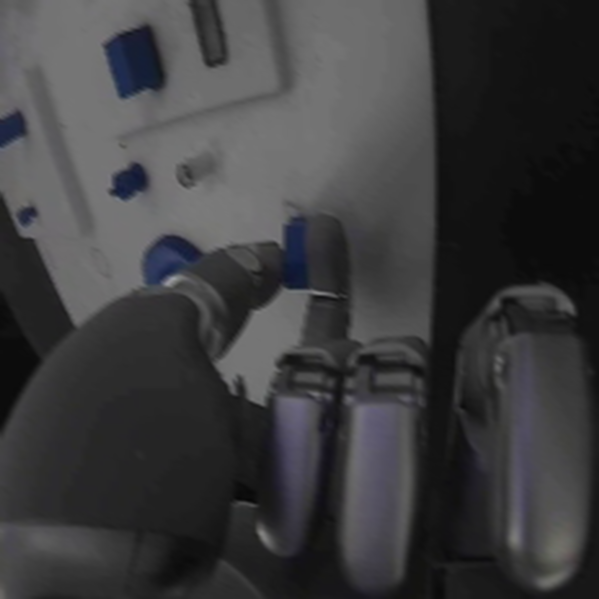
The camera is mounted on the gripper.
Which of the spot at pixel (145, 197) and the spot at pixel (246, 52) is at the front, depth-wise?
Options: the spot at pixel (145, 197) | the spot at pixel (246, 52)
the spot at pixel (246, 52)
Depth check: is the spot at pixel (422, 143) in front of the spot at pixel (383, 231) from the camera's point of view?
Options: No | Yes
Yes
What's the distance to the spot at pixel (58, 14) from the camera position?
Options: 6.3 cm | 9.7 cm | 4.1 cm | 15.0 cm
15.0 cm
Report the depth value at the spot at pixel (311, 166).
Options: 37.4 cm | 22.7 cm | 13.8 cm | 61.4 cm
13.8 cm
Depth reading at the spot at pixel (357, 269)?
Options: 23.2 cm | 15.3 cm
15.3 cm
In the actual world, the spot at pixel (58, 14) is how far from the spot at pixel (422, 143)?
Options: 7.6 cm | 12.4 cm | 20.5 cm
20.5 cm
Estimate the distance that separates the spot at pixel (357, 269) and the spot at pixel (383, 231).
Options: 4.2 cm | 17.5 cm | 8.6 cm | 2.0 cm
2.0 cm
